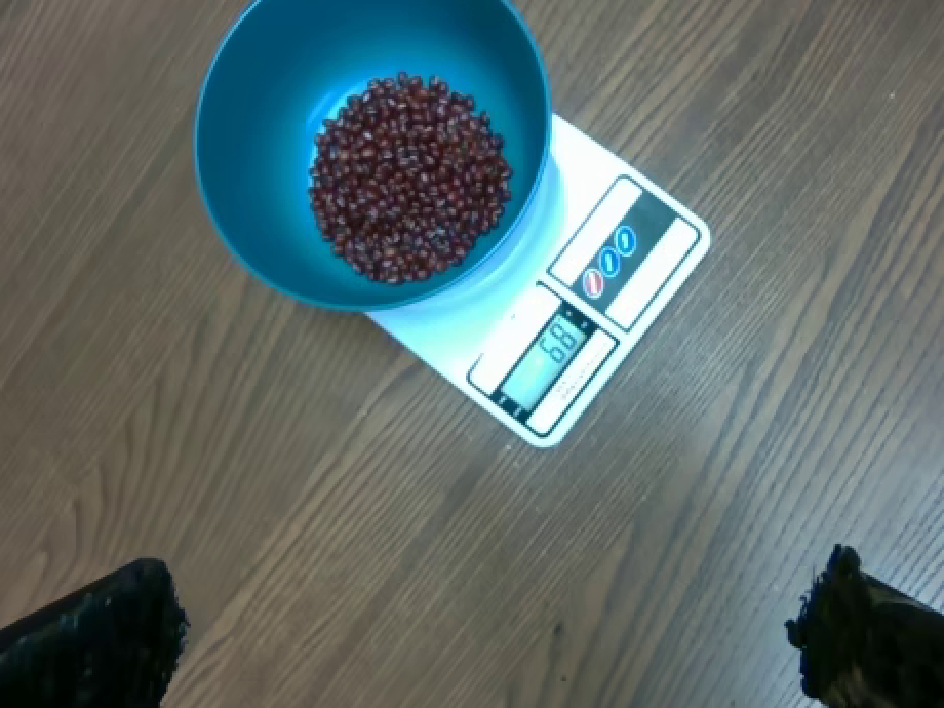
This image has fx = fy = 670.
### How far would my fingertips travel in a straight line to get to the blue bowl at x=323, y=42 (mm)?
328 millimetres.

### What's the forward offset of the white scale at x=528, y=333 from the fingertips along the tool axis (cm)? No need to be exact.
26 centimetres.

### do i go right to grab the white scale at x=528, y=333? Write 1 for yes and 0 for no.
1

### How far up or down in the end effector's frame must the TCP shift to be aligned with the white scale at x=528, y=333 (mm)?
Down: 74 millimetres.

